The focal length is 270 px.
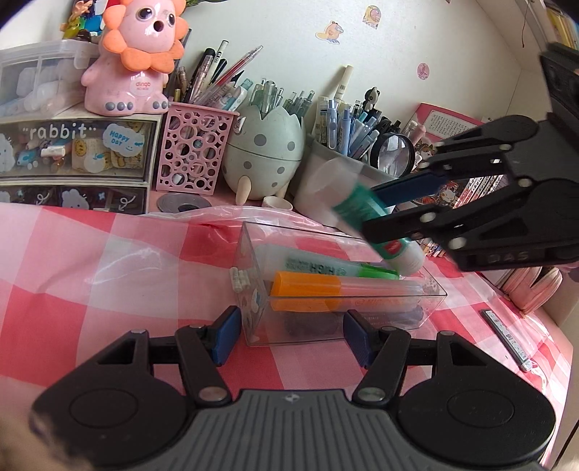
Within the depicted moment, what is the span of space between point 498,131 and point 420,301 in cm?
14.9

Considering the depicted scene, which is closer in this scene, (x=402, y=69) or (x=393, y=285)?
(x=393, y=285)

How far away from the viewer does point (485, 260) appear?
10.5cm

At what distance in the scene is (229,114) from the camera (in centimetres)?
24.9

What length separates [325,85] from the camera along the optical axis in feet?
1.074

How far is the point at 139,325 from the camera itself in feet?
0.432

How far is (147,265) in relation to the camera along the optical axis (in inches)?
6.42

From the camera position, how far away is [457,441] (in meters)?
0.038

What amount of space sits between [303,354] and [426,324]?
142 mm

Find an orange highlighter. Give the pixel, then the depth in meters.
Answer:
(308, 287), 0.152 meters

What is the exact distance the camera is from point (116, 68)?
0.115 m

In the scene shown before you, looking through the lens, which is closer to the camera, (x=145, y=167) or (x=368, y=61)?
(x=145, y=167)

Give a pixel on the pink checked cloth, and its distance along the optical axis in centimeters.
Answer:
(72, 272), 12.5 centimeters

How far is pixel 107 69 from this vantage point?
0.372 ft

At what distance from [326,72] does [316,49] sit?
3.9 cm

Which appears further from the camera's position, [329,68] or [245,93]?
[329,68]

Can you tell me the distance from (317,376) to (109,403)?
0.417ft

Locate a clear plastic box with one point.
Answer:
(253,290)

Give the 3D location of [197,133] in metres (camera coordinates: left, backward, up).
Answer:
(0.099, -0.250, 0.124)

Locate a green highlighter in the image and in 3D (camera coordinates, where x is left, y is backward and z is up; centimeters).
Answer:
(326,265), at (-2.3, -18.3, -0.9)

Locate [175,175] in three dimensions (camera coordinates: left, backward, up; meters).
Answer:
(0.130, -0.271, 0.085)
